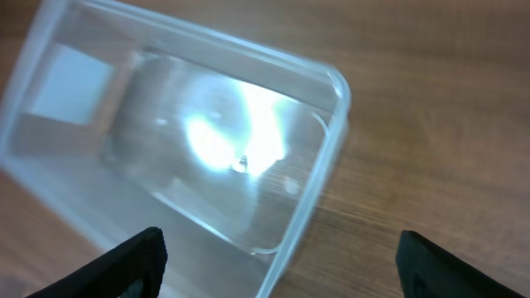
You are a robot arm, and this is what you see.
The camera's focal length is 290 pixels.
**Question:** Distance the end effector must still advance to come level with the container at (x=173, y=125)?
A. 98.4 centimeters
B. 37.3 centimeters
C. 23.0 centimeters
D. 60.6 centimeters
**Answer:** C.

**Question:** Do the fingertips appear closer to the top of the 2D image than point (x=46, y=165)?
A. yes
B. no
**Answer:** B.

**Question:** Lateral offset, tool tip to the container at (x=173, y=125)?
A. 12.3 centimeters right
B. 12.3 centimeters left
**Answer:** B.

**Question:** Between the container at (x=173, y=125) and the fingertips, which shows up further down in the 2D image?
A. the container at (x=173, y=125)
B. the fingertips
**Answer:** B.

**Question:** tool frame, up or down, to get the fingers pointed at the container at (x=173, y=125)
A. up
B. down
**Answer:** B.

